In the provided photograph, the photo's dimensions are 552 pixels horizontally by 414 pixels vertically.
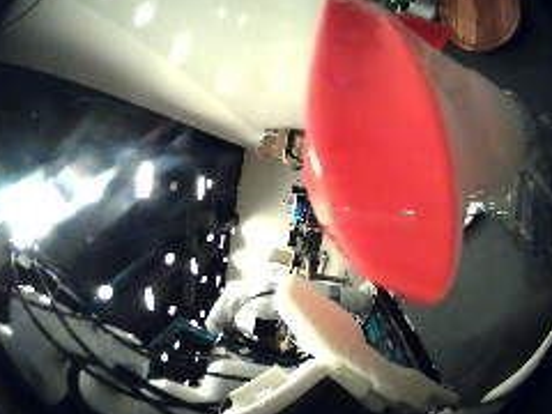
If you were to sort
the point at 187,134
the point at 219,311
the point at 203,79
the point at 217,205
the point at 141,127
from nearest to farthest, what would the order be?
the point at 219,311
the point at 203,79
the point at 141,127
the point at 187,134
the point at 217,205

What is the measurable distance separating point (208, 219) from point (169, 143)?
2.382m

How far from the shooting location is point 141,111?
2.196 metres

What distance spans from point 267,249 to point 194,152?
11.893 feet

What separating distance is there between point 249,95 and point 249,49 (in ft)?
2.260

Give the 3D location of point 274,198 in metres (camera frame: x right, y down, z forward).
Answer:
(-0.035, -0.247, 5.510)

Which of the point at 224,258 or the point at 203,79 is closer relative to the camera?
the point at 203,79

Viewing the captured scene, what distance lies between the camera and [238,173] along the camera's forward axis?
571.5 centimetres

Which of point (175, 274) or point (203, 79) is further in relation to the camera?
point (175, 274)

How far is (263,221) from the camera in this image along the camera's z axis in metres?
5.635

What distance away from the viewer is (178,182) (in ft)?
11.392

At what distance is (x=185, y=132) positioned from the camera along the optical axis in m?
3.257

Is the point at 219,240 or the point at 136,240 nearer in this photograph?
the point at 136,240

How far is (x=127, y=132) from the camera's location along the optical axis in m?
2.101

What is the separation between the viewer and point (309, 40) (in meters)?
0.633

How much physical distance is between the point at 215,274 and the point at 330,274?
148.99 inches

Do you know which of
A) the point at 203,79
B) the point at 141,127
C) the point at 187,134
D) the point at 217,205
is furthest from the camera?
the point at 217,205

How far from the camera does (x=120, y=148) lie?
6.833 feet

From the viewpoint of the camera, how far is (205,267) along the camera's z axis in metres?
5.004

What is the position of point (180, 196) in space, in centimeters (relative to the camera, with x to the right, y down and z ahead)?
(-214.3, -18.1, 363.4)

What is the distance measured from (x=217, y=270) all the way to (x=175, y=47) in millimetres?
5985

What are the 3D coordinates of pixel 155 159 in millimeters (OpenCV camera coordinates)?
(-2276, -812, 2785)

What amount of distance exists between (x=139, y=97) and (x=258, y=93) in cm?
186.1
